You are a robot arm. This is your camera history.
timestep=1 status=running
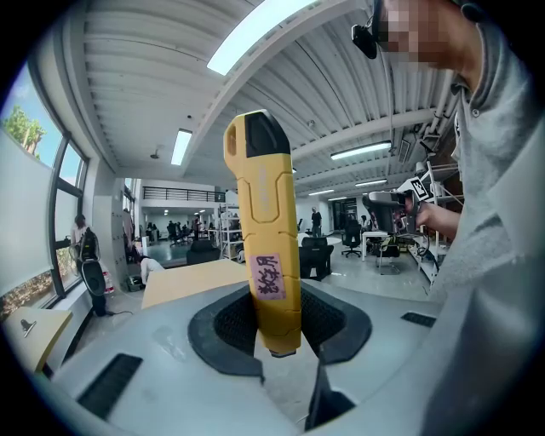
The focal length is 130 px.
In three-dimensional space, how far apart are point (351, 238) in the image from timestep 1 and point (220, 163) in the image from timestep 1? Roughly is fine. 4.3 m
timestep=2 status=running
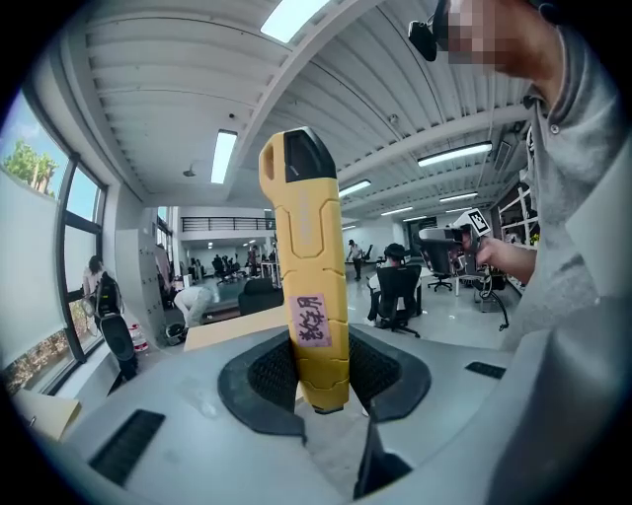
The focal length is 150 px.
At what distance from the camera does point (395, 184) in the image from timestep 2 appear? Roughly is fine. 3.7 m
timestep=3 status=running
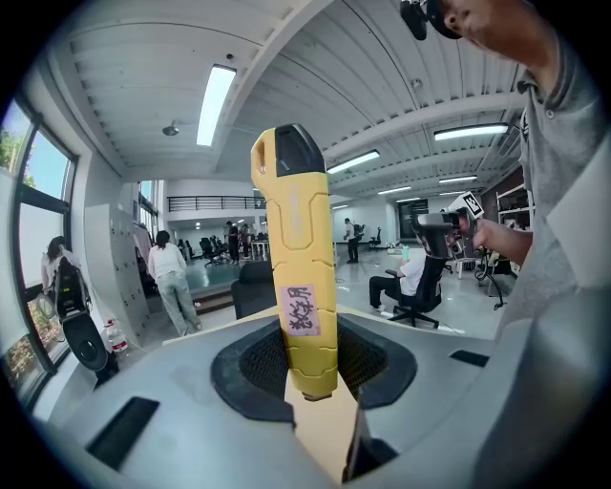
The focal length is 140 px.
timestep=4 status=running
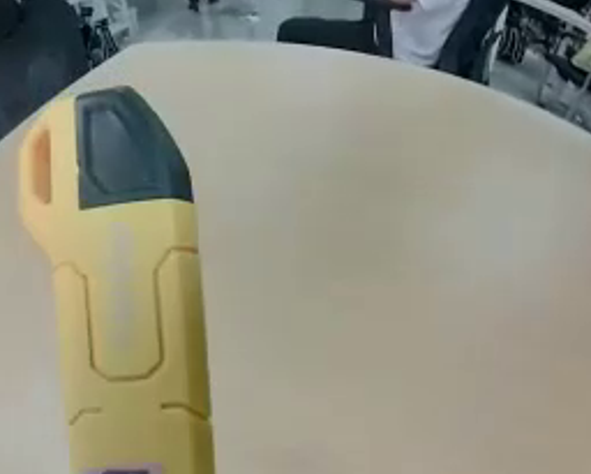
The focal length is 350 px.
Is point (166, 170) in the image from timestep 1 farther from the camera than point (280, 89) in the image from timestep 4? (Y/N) Y
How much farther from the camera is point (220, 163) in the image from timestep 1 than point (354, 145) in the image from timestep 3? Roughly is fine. 0.9 m
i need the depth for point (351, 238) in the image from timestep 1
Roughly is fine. 3.6 m
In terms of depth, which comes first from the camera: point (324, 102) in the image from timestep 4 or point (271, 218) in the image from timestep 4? point (271, 218) in the image from timestep 4
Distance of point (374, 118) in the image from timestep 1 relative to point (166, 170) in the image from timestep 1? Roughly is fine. 5.0 m
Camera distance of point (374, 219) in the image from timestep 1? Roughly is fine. 0.3 m
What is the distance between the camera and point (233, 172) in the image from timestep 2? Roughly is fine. 2.1 m
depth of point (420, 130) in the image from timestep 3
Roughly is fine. 1.8 m
